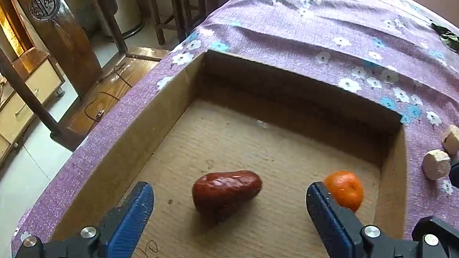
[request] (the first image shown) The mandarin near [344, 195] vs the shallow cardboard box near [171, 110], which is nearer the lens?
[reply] mandarin
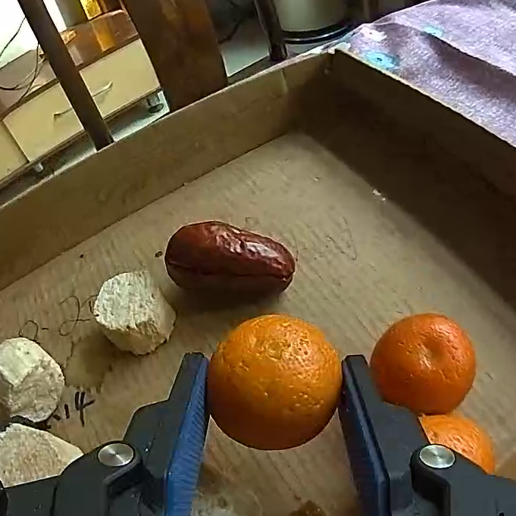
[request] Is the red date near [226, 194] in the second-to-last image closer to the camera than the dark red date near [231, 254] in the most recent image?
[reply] yes
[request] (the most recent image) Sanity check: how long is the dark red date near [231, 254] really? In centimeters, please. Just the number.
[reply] 5.0
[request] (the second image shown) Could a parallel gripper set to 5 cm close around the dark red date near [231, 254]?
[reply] yes
